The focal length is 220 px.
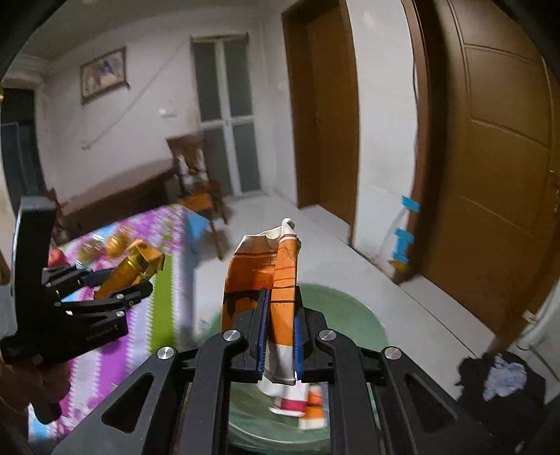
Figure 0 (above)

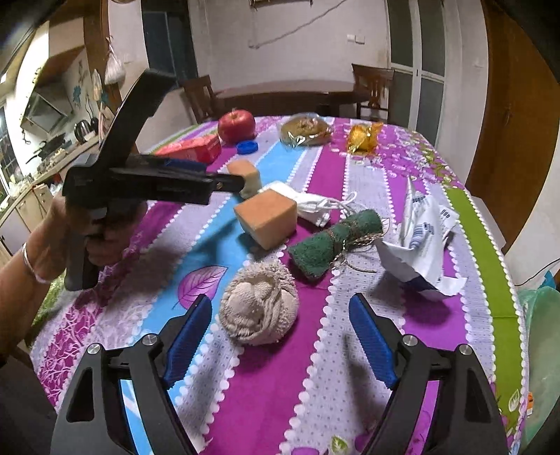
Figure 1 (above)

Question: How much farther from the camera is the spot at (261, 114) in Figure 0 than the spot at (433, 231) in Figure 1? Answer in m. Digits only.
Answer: 2.10

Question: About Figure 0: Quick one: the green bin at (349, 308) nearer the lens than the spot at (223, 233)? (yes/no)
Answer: yes

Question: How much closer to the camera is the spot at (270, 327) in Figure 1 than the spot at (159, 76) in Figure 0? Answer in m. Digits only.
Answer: 1.43

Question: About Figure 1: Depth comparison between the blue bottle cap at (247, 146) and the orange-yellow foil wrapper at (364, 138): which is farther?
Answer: blue bottle cap

